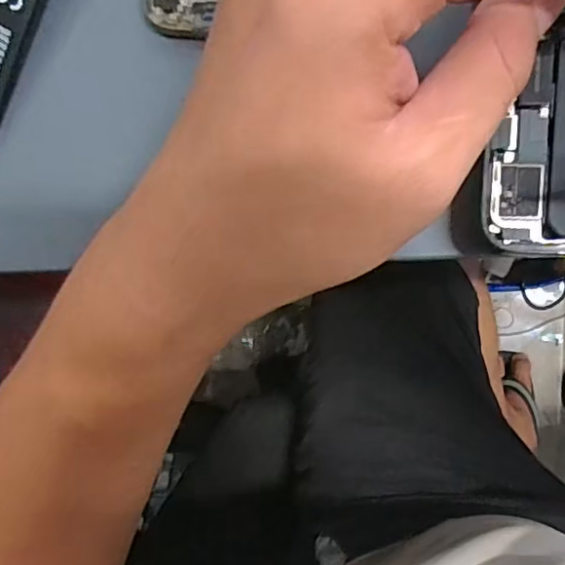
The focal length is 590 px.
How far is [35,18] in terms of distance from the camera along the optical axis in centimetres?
22.8

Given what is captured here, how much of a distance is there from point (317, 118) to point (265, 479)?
1.540ft

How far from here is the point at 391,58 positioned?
0.135 meters

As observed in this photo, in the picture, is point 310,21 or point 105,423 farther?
point 105,423

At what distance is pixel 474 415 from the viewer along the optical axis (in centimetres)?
48.2

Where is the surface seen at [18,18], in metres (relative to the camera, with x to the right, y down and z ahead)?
(-0.087, -0.087, 0.227)

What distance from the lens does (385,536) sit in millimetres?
440

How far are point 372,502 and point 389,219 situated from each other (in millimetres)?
355

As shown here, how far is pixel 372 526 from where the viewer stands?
44.3cm

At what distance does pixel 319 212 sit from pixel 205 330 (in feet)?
0.183

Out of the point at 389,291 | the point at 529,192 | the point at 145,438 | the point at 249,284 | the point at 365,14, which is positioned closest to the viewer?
the point at 365,14

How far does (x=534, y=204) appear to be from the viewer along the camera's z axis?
18.8 cm

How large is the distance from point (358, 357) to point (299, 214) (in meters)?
0.345

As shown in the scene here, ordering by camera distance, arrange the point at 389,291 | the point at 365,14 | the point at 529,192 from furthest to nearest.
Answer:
1. the point at 389,291
2. the point at 529,192
3. the point at 365,14

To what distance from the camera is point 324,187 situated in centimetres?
14.4

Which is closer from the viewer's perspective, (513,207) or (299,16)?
(299,16)

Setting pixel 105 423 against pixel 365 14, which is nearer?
pixel 365 14

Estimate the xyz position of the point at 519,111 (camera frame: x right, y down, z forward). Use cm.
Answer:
(7.8, -5.4, 19.0)

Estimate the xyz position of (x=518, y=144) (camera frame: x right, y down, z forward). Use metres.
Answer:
(0.078, -0.044, 0.189)

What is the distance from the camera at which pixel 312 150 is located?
0.139 meters

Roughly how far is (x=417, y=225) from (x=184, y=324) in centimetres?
7.3

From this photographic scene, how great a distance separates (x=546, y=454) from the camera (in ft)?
3.037

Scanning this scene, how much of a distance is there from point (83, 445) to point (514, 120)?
0.179 m
